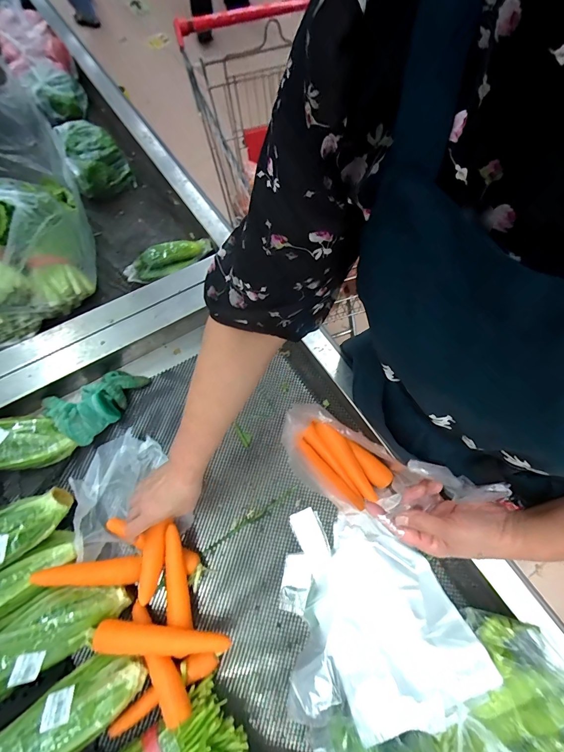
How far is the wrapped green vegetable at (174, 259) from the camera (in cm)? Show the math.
Edges: (124, 276), (209, 239)
Real size ≈ 20.2 cm
Apparent size = √((209 − 124)² + (276 − 239)²) = 93 px
Focal length ≈ 350 px
Distance from the camera = focal length × real size / apparent size = 350 × 20.2 / 93 = 76.0 cm
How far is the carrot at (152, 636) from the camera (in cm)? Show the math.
Edges: (92, 636), (230, 643)
Real size ≈ 18.8 cm
Apparent size = √((230 − 92)² + (643 − 636)²) = 138 px
Distance from the camera = focal length × real size / apparent size = 350 × 18.8 / 138 = 47.7 cm
